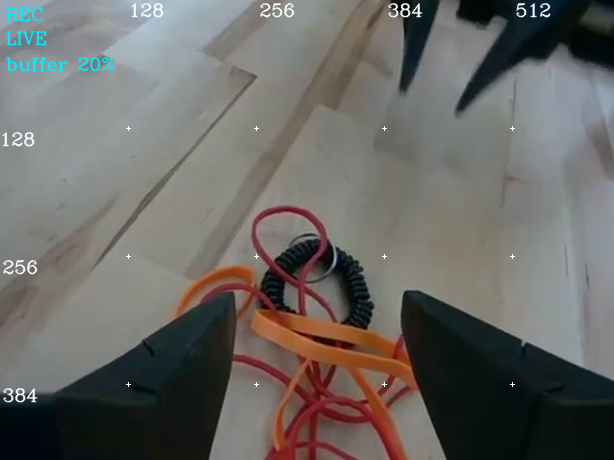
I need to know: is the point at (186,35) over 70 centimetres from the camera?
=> No
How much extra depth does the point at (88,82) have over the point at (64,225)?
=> 5.6 centimetres
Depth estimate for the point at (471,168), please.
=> 27.7 centimetres
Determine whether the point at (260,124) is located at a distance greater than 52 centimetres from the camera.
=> No
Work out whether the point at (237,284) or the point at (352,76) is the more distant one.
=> The point at (352,76)
